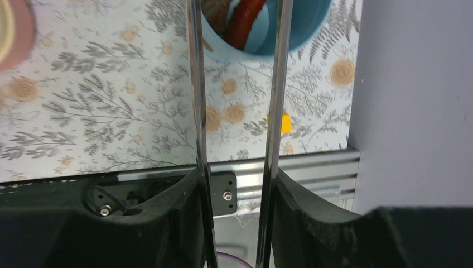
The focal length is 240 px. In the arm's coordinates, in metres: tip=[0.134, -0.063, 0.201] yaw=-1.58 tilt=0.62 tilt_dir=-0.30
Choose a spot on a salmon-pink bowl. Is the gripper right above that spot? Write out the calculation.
Salmon-pink bowl: pixel (17, 24)
Where the gripper would land: (211, 110)
Gap right in the picture ≈ -0.191 m
Gap up in the picture ≈ 0.101 m
Picture right, in the arm's axes = (cos(yaw), sin(yaw)) = (cos(-1.58), sin(-1.58)) = (-0.009, -1.000)
Picture up, in the arm's axes = (-sin(yaw), cos(yaw)) = (1.000, -0.009)
Move = gap right · picture right + gap up · picture up = -0.191 · (-0.009, -1.000) + 0.101 · (1.000, -0.009) = (0.103, 0.190) m
Goal = tip + move = (0.134, -0.063) + (0.103, 0.190) = (0.237, 0.127) m
Length of the move = √(0.103² + 0.190²) = 0.216 m
Lined up (within 0.02 m)? 0.216 ≥ 0.02, so no
